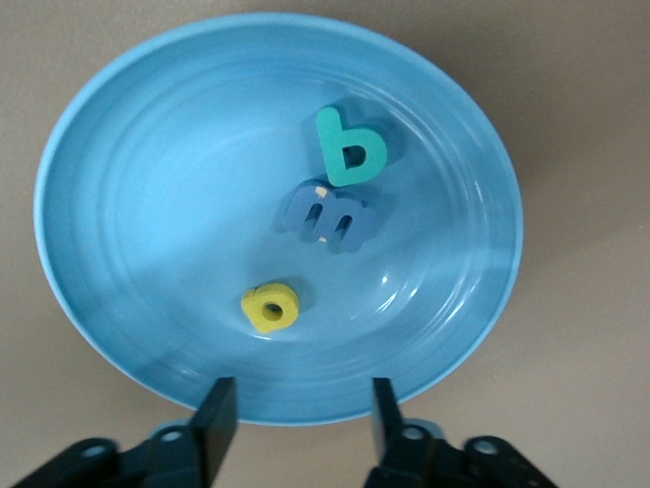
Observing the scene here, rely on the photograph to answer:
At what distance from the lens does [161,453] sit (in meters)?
0.104

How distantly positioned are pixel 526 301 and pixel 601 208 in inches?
2.29

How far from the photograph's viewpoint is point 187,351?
201 mm

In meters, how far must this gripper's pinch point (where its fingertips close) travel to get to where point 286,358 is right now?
0.048

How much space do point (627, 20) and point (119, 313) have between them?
24.0 centimetres

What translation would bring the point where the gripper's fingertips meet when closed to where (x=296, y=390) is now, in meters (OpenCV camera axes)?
(-0.007, 0.016, 0.052)

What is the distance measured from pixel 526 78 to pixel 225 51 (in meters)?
0.114

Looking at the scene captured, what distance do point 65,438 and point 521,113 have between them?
322 mm

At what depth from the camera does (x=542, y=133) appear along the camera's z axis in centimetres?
16.4

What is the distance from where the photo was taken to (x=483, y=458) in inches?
3.97

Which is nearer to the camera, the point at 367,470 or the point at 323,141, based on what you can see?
the point at 323,141

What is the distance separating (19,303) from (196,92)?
0.150 meters

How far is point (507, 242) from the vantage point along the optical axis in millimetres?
163

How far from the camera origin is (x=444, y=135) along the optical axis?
147 millimetres

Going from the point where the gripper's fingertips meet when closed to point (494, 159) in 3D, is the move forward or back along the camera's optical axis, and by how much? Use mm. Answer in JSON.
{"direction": "back", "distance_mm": 20}

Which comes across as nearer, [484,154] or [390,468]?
[390,468]

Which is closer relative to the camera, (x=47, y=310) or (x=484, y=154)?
(x=484, y=154)

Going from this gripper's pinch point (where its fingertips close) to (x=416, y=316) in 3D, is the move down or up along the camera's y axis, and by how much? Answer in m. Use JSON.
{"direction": "up", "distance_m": 0.028}

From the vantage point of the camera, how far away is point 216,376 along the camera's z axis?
20.8cm

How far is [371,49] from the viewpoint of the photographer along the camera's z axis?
4.88 inches

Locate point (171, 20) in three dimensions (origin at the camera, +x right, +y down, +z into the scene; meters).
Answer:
(-0.056, -0.081, 0.140)

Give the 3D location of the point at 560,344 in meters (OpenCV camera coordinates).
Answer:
(0.134, 0.055, 0.226)

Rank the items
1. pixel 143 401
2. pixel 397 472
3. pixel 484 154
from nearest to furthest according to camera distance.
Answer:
pixel 397 472 → pixel 484 154 → pixel 143 401

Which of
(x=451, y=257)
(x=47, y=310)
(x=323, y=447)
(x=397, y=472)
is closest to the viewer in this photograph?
(x=397, y=472)

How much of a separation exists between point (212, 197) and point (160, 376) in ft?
0.324

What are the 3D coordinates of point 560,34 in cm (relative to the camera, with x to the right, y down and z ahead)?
(8.6, -8.0, 14.5)

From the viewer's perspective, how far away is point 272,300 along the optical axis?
7.33 inches
